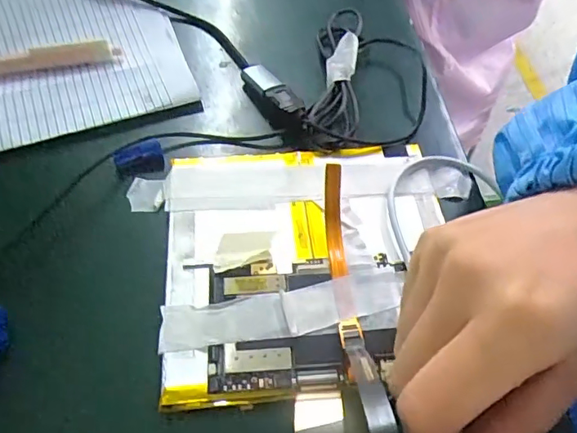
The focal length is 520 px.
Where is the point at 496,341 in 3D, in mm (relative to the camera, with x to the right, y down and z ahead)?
(55, 33, 137)

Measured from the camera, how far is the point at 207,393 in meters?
0.20

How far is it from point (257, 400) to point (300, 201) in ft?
0.32

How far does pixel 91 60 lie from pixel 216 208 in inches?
5.60

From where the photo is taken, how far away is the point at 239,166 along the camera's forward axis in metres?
0.27

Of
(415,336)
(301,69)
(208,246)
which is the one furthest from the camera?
(301,69)

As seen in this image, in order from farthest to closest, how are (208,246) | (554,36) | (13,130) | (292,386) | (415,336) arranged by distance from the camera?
(554,36), (13,130), (208,246), (292,386), (415,336)

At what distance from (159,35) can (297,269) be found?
7.69 inches

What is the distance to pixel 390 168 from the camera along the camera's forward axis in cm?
26.4

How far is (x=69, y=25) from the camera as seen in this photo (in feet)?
1.13

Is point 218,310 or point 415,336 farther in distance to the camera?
point 218,310

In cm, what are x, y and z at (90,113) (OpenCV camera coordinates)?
(-10.9, -5.6, 28.6)

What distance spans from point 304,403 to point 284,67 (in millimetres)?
216

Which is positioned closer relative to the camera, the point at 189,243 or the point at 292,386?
the point at 292,386

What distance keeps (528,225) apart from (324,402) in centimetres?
8.7

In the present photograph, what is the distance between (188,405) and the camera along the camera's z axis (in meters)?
0.20

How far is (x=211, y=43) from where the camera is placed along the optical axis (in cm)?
33.3

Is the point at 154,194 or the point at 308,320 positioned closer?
the point at 308,320

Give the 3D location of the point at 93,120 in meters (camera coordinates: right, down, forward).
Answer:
(-0.106, -0.052, 0.281)

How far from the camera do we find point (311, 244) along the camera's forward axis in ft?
0.78

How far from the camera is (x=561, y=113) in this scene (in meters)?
0.21

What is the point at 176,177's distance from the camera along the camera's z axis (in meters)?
0.26

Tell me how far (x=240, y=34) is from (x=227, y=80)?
1.79 inches
